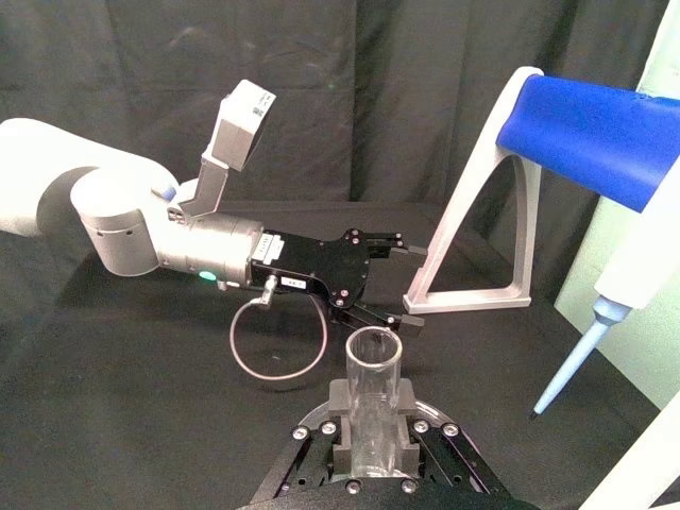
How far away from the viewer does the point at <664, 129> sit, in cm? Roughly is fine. 26 cm
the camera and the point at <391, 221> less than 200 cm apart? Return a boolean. true
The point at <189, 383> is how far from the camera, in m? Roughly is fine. 0.38 m
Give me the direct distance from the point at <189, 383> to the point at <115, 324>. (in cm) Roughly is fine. 13 cm
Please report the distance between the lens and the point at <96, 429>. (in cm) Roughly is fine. 33 cm
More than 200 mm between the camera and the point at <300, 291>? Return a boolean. true
